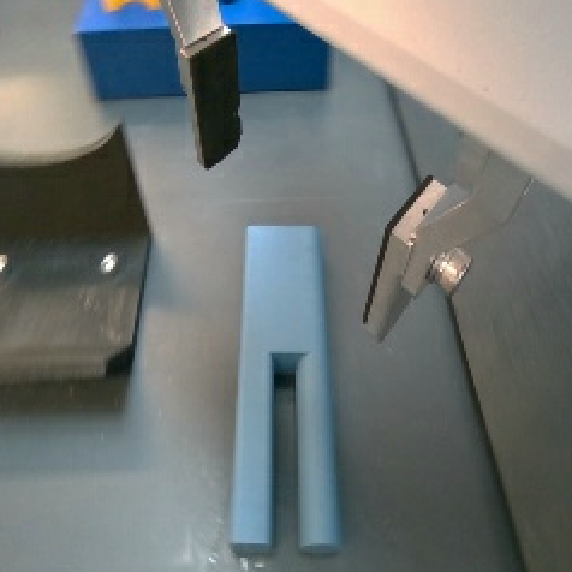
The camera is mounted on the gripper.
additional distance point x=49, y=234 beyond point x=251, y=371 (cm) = 5.5
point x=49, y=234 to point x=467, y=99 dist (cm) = 28.1
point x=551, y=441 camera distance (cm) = 18.5
